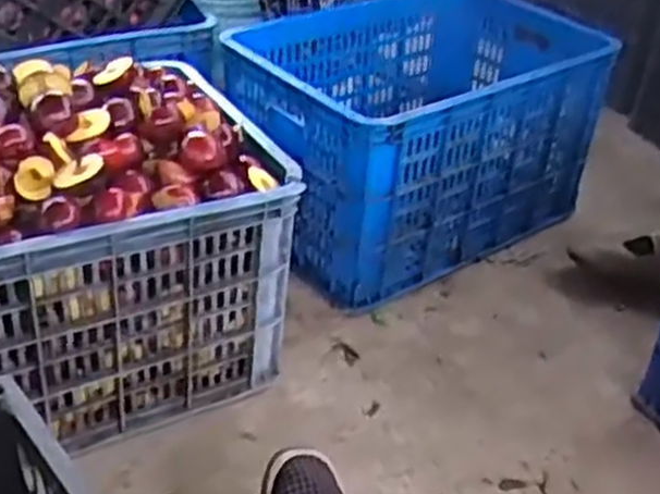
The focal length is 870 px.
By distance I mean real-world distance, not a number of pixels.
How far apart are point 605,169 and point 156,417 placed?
1.063m

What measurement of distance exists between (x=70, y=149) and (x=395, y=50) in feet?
2.470

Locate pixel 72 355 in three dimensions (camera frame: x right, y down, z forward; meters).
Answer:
(-0.275, 0.116, 0.927)

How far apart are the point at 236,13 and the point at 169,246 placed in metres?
0.596

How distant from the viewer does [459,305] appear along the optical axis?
1281 millimetres

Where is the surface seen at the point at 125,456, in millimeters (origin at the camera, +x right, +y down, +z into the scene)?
(-237, 244, 1009)

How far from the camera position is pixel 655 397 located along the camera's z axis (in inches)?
44.06

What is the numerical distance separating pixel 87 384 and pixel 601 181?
111.2cm

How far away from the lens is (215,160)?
916 mm

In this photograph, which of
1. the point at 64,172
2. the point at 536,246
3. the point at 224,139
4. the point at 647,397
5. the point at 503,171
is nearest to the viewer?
the point at 64,172

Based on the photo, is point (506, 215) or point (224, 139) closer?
point (224, 139)

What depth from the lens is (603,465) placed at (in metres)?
1.031

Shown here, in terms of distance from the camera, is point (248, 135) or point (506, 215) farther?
point (506, 215)

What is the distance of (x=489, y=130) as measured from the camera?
1219 mm

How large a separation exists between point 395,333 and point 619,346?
0.323 m

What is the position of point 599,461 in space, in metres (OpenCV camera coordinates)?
(0.321, 0.256, 1.031)

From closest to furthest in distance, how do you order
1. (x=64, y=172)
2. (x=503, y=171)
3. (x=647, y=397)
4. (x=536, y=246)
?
(x=64, y=172) < (x=647, y=397) < (x=503, y=171) < (x=536, y=246)

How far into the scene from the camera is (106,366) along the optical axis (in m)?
0.962

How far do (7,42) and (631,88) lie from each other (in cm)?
113.0

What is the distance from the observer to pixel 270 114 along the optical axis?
3.973 feet

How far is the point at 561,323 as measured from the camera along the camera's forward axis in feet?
4.244

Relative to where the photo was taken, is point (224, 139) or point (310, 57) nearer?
point (224, 139)

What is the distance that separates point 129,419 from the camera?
1025 millimetres
